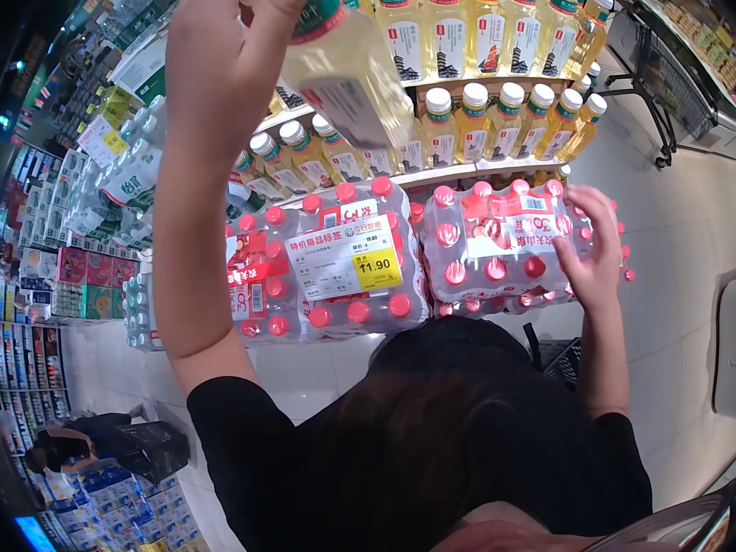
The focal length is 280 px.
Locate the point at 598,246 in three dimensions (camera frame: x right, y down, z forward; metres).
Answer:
(0.215, -0.028, 0.199)

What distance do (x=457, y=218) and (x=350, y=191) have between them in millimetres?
167

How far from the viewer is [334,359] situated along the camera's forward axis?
150.7cm

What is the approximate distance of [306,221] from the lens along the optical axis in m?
0.48

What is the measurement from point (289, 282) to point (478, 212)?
0.31 metres

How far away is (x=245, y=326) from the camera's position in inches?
17.21

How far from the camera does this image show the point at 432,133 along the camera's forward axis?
0.46 metres

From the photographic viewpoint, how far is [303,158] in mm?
480

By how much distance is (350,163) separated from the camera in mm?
512

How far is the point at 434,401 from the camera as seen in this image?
231 mm

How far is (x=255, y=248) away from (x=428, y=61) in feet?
1.34

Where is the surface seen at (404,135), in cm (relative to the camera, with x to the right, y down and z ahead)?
(3.2, -12.5, 22.9)

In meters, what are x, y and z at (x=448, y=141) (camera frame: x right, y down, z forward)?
(0.145, -0.245, 0.461)

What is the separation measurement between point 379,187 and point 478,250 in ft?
0.57

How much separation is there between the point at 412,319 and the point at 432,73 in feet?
1.28

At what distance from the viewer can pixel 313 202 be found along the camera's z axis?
17.35 inches

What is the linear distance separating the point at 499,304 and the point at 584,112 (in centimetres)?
49.0

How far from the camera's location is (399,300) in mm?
377
